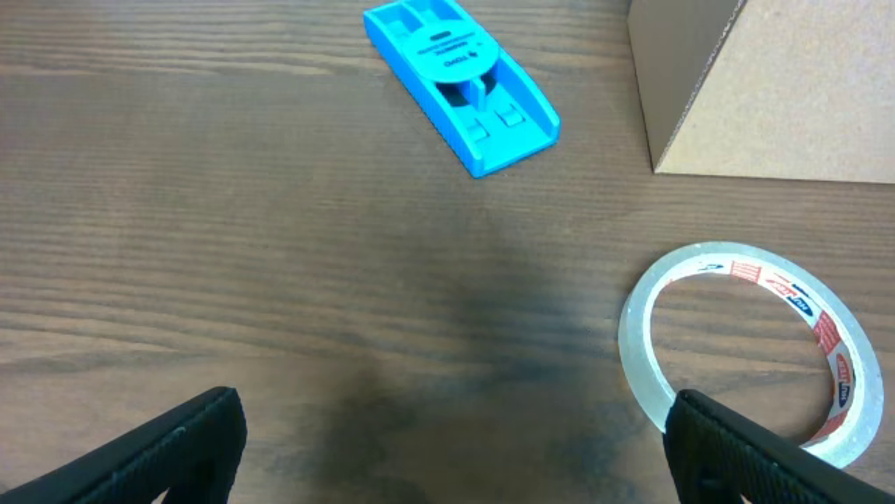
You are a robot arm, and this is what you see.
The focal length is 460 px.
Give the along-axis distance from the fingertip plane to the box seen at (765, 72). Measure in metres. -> The gripper's remaining advance to be level with the box seen at (765, 72) is 0.118 metres.
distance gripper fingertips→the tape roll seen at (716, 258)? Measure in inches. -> From the end effector fingertips to the tape roll seen at (716, 258) it is 6.2 inches.
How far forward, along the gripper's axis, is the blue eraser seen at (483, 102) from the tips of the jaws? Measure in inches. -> Only counting the approach direction, the blue eraser seen at (483, 102) is forward of the fingertip plane by 7.2 inches.
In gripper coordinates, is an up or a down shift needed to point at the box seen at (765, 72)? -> For pointing at the box seen at (765, 72), the required vertical shift in the gripper's own frame is up.
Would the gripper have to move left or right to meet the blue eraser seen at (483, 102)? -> To center on the blue eraser seen at (483, 102), the arm must translate right.
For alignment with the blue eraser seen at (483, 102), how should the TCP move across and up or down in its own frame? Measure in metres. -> In gripper coordinates, pointing the fingers straight at the blue eraser seen at (483, 102) calls for a shift of 0.018 metres right and 0.037 metres up.
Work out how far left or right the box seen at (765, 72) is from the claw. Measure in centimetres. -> Laterally, the box seen at (765, 72) lies away from the gripper tips by 12.3 centimetres right.
